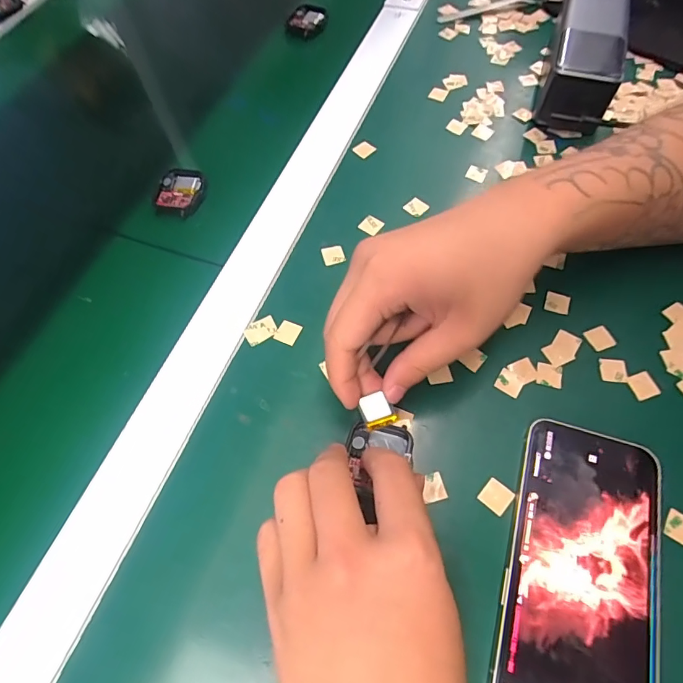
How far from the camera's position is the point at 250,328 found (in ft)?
0.984

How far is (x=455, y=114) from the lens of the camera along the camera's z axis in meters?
0.402

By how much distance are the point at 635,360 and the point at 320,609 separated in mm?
245

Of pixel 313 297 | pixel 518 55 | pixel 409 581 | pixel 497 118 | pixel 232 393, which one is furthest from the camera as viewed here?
pixel 518 55

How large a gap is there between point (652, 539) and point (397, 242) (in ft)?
0.665

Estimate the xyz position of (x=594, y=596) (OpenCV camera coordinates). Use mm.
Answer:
(125, 126, 217)

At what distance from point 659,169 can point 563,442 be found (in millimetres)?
161

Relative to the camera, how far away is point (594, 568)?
8.76 inches

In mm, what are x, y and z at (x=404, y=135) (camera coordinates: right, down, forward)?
(56, -183, 390)

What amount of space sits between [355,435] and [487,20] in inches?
18.21

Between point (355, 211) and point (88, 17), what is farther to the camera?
point (88, 17)

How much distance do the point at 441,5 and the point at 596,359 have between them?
435 millimetres

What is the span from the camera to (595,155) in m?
0.246

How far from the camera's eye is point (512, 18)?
0.459 metres

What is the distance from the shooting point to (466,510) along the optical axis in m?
0.245

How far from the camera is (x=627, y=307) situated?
30.2 cm

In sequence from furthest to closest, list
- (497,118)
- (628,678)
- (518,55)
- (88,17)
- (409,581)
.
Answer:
(88,17) > (518,55) > (497,118) > (628,678) > (409,581)

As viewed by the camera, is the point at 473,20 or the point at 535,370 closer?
the point at 535,370

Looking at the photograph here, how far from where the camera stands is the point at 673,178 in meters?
0.246

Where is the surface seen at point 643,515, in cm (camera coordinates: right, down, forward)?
(16.0, 9.2, 23.3)

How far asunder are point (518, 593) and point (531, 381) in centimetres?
12.0

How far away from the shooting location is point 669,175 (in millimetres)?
245
